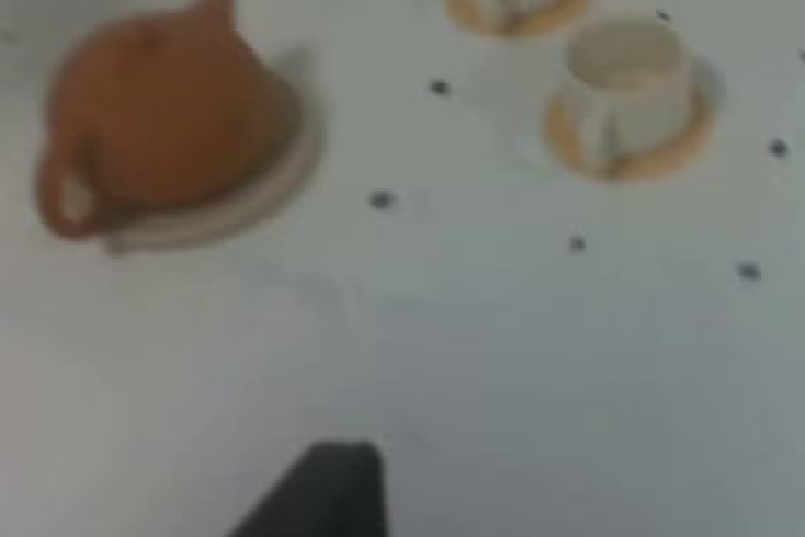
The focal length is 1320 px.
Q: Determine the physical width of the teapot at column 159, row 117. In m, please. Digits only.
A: 0.101
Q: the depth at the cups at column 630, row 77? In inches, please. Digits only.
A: 22.8
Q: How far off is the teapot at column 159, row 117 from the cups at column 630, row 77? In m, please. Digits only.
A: 0.197
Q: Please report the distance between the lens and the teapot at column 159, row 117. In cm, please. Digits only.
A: 52.1
